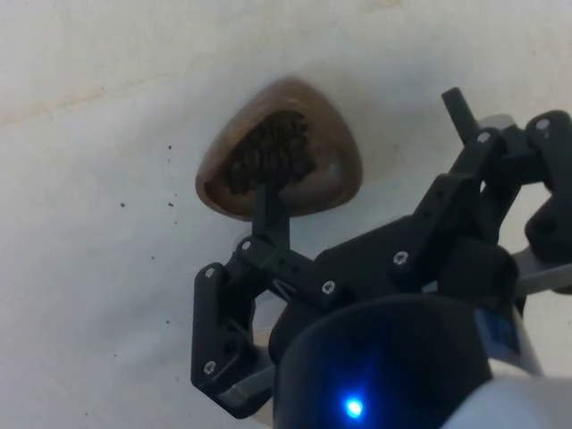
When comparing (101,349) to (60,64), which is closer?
(60,64)

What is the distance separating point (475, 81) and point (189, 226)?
19.0cm

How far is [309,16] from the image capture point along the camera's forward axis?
25.9cm

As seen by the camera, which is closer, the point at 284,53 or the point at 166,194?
the point at 284,53

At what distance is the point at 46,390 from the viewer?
48.7cm

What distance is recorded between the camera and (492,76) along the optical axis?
26.8 centimetres

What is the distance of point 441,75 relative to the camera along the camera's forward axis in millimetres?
271

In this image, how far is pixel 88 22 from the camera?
0.897 ft

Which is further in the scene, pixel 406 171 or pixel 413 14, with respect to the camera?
pixel 406 171

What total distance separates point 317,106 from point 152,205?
13.3 centimetres

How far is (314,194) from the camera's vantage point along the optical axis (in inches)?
12.14

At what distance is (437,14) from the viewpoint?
253mm

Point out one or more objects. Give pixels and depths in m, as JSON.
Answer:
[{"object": "cup", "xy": [308, 124], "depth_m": 0.292}]

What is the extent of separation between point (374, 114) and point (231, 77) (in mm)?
77

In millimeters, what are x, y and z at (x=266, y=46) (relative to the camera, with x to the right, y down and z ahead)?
(-10, -88, 271)

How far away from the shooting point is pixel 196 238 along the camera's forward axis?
1.168 ft

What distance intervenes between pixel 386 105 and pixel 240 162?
0.279 ft

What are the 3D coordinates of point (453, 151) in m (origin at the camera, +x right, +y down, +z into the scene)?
(0.090, -0.039, 0.296)
